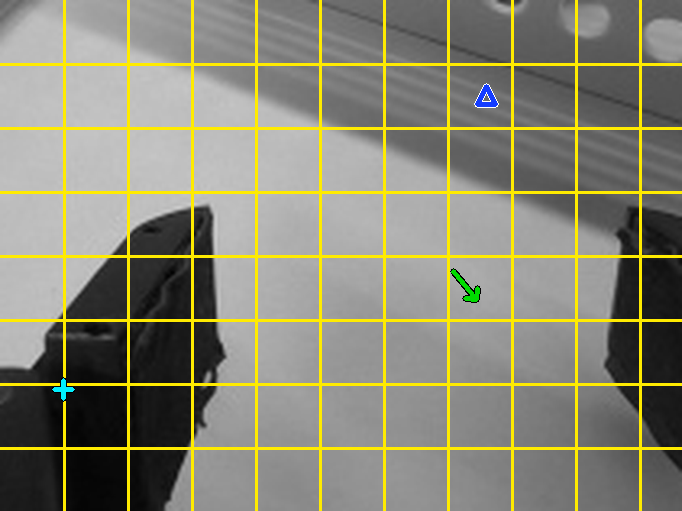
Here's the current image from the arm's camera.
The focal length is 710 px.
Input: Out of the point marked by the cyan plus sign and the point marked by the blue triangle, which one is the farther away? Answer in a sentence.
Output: Of the point marked by the cyan plus sign and the point marked by the blue triangle, the one with the larger depth is the point marked by the blue triangle.
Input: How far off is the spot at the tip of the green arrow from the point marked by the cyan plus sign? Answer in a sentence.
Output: Taking depth into account, the point marked by the cyan plus sign and the spot at the tip of the green arrow are 74mm apart.
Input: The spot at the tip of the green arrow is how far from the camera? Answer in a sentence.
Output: The depth of the spot at the tip of the green arrow is 123mm.
